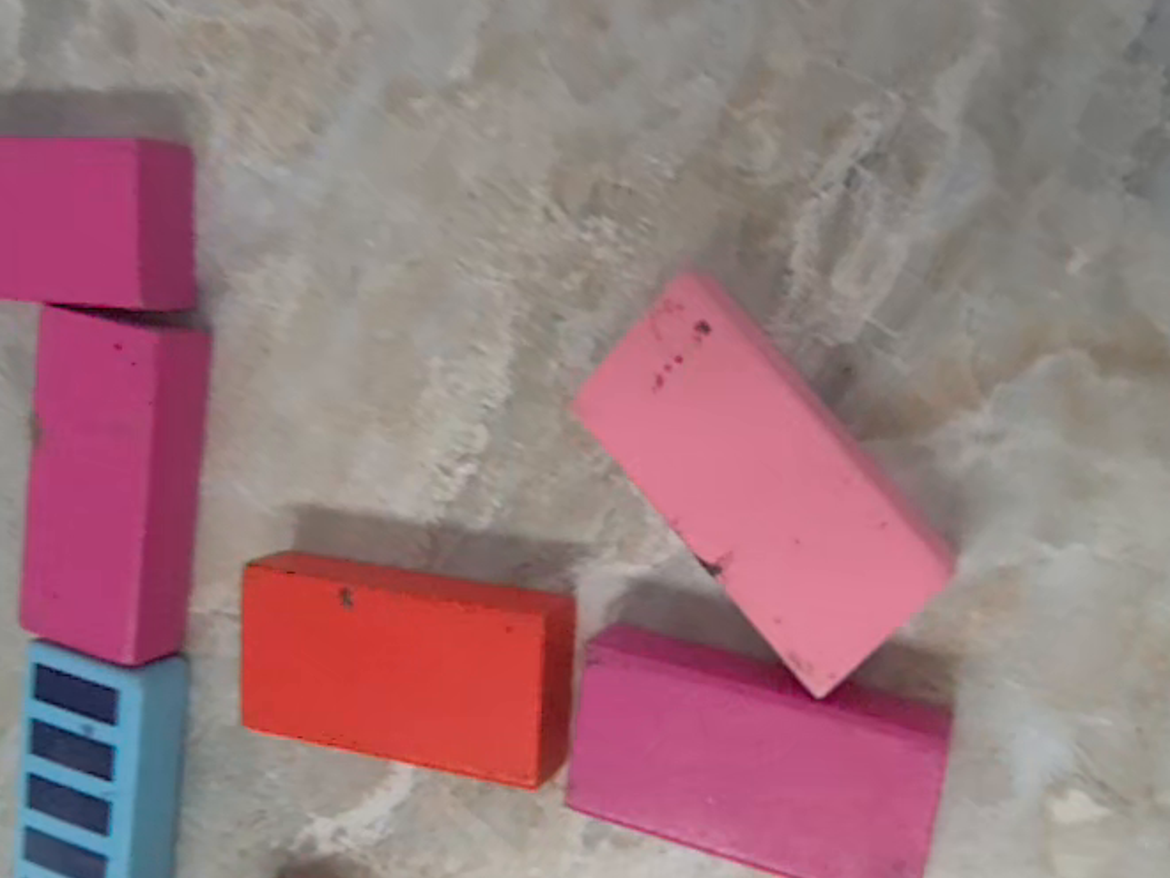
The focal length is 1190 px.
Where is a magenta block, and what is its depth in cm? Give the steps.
Location: (117, 484)
Endpoints: (101, 657), (126, 311)
Apparent size = sqrt((126 - 101)**2 + (657 - 311)**2) = 347 px
Real size ~ 6.3 cm
Depth = focal length * real size / apparent size = 1190 * 6.3 / 347 = 21.6 cm
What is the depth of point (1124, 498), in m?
0.185
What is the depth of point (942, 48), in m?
0.185
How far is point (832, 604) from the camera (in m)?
0.186
